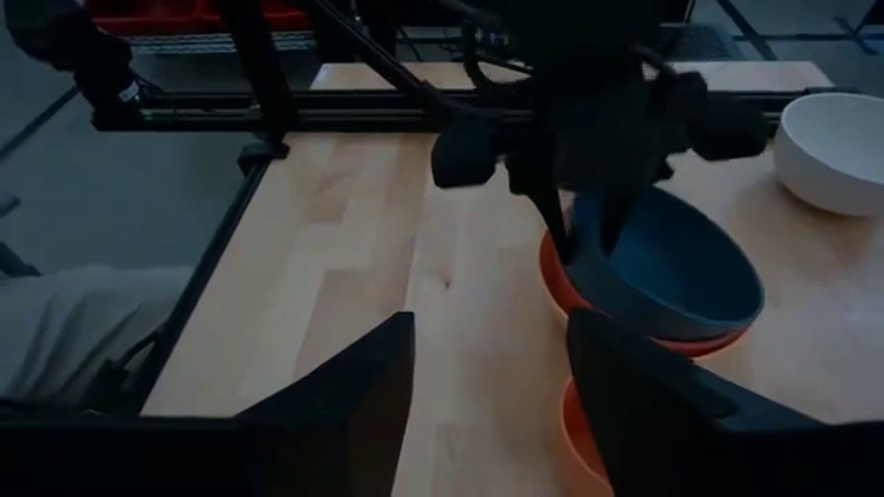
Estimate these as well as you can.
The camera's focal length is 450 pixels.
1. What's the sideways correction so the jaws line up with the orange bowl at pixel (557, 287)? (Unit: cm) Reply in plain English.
Estimate: 7.1 cm right.
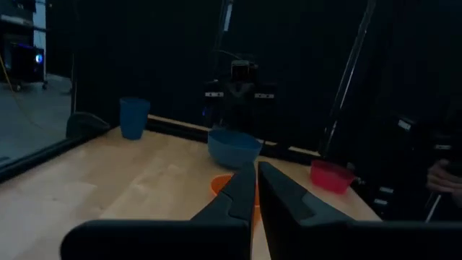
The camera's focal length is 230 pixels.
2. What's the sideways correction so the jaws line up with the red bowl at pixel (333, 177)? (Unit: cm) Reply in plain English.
Estimate: 19.2 cm right.
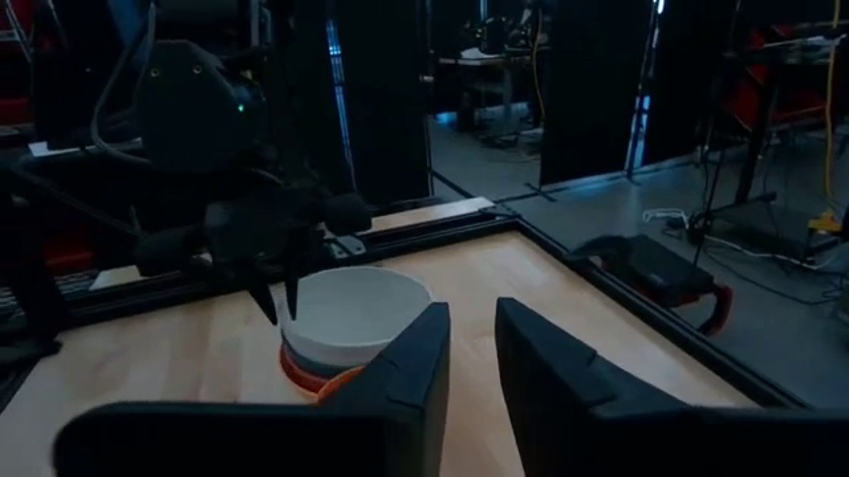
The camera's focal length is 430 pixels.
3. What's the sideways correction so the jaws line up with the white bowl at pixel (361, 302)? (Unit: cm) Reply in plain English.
Estimate: 8.3 cm left.
